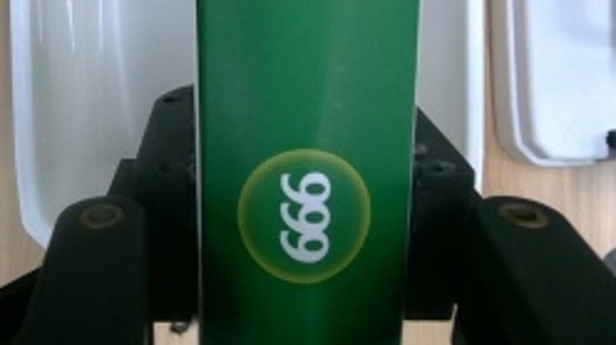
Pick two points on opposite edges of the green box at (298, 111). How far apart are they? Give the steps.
Actual size ≈ 2.8 cm
Endpoints: (199, 113), (413, 109)
Size in the image = √((413 - 199)² + (113 - 109)²) = 214 px
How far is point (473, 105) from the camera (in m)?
0.212
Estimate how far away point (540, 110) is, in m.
0.325
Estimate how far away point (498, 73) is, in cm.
34.2
